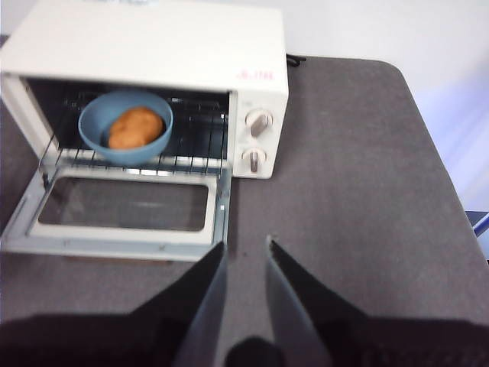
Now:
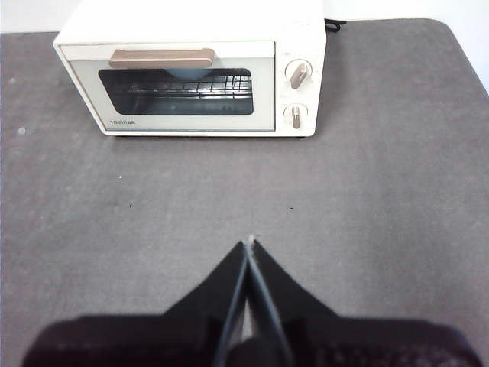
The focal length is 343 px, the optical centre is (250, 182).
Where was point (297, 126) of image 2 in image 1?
[255, 170]
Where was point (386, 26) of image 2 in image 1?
[344, 66]
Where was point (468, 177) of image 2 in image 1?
[414, 227]
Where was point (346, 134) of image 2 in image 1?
[302, 177]
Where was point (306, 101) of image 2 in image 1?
[264, 147]
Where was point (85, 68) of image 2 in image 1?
[24, 98]
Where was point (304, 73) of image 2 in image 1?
[265, 123]
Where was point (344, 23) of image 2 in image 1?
[305, 59]
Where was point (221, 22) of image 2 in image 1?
[181, 64]
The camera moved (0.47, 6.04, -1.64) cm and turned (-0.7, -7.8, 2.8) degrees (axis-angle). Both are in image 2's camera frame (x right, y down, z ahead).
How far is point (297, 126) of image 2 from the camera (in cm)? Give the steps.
Same point in image 1: (255, 170)
Lens distortion: small
With the camera's turn undone = (255, 170) rotated by (0.7, 7.8, -2.8) degrees = (301, 164)
Shift in y = 164 - 126 = 38 px
Pixels from centre = 164 - 182 = -18 px
Depth = (focal length * move down - pixels from centre * move ahead) / shift = (343 * 6.04 - (-18) * (-1.64)) / 38 = (2071.72 - 29.52) / 38 = 2042.2 / 38 = 53.7 cm
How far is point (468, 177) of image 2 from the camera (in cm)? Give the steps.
Same point in image 1: (414, 227)
Lens distortion: small
With the camera's turn undone = (414, 227) rotated by (0.7, 7.8, -2.8) degrees = (478, 216)
Shift in y = 216 - 177 = 39 px
Pixels from centre = 216 - 182 = 34 px
Depth = (focal length * move down - pixels from centre * move ahead) / shift = (343 * 6.04 - 34 * (-1.64)) / 39 = (2071.72 - (-55.76)) / 39 = 2127.48 / 39 = 54.6 cm
